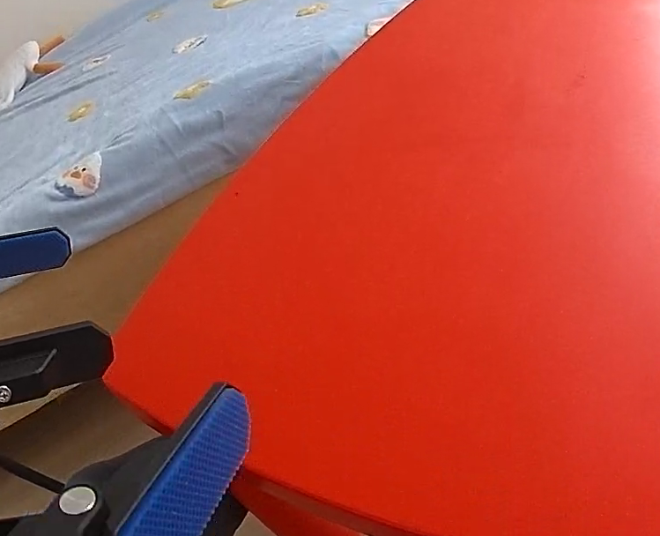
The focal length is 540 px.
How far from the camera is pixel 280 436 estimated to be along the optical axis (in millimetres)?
307

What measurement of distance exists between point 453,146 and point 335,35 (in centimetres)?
48.7

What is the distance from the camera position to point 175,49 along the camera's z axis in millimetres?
1136

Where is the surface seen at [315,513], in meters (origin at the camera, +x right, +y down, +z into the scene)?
(-0.015, 0.143, 0.298)

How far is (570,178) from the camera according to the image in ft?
1.241

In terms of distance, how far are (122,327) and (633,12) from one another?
0.664 m

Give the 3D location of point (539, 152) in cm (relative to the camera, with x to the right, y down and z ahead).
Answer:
(16.8, -9.5, 40.9)

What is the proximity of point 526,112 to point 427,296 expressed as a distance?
0.224 m

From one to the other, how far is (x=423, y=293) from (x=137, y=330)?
22.6 centimetres

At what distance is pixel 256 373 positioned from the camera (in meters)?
0.345

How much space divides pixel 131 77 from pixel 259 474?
1.031 meters

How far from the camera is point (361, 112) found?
21.11 inches

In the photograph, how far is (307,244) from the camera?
41.8cm

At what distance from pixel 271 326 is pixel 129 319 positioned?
0.449ft

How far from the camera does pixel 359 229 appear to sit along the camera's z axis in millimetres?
410

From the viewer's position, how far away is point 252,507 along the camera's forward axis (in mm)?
542

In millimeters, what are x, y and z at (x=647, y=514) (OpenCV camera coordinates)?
(141, 121, 205)

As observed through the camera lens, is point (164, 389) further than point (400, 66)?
No

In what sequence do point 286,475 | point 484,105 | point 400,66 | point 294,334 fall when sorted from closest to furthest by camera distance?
point 286,475, point 294,334, point 484,105, point 400,66

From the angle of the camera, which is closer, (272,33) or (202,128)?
(202,128)

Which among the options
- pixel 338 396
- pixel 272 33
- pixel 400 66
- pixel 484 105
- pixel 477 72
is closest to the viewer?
pixel 338 396

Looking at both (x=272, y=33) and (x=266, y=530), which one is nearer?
(x=266, y=530)

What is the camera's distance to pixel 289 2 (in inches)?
44.93
